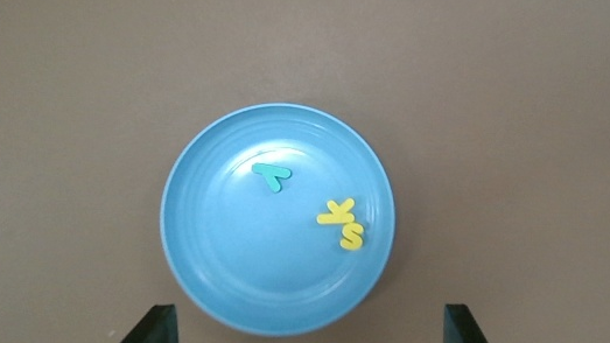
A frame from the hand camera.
Measure the sideways offset of the blue plate seen at (232, 254) from the jaws. Answer in centimeters. No need to be exact. left: 9 cm
In gripper-forward terms, how far away is the blue plate seen at (232, 254) from the tips? Answer in centimeters. No need to be exact. approximately 23 cm
